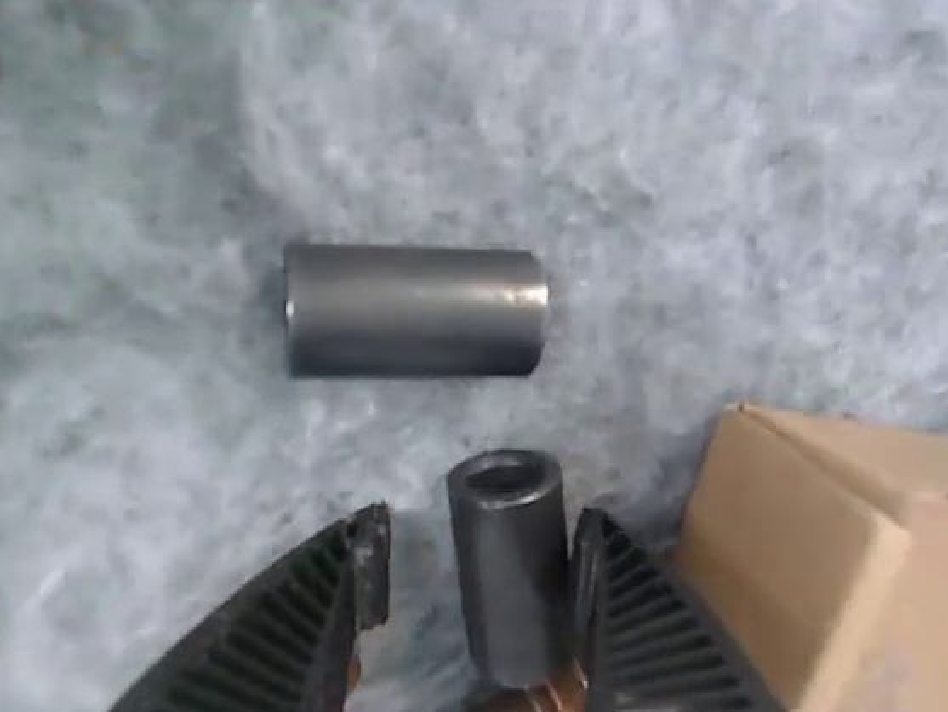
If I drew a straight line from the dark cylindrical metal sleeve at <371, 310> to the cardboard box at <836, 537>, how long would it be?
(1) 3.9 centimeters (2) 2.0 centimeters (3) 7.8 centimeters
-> (3) 7.8 centimeters
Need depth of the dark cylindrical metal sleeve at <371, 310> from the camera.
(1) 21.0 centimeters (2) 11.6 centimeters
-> (2) 11.6 centimeters
